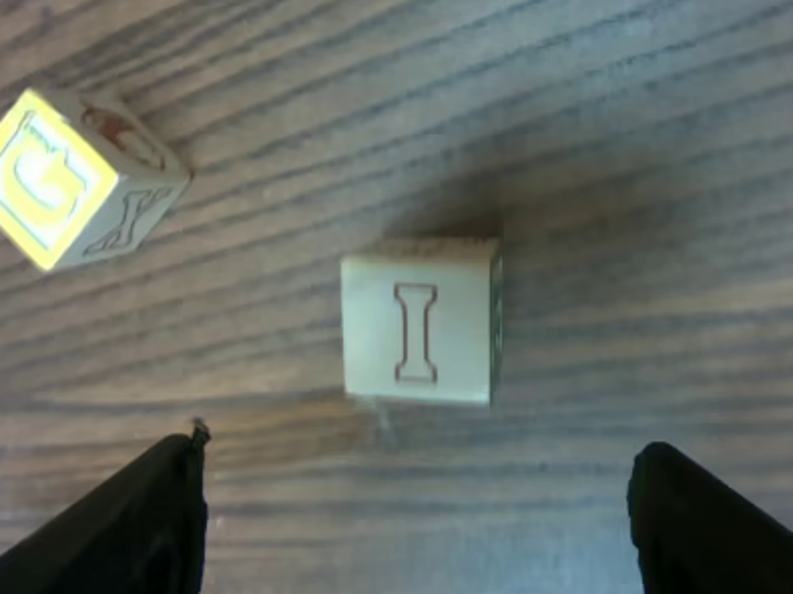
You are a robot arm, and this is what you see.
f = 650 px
Do we move right or left to line up with the yellow-faced cube at (x=75, y=179)? left
How far away along the pointing direction is the yellow-faced cube at (x=75, y=179) from the gripper fingertips in centimeters? Digits only. 6
